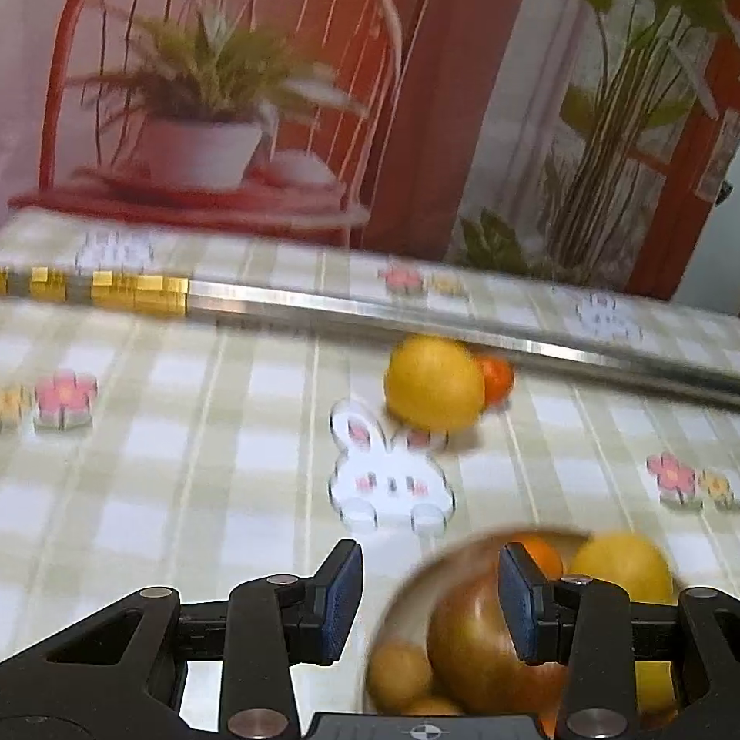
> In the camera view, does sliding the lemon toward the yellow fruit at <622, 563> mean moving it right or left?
Right.
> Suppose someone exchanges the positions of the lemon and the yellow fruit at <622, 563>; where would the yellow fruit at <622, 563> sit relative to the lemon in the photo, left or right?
Left.
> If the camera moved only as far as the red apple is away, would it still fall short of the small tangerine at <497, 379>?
Yes.
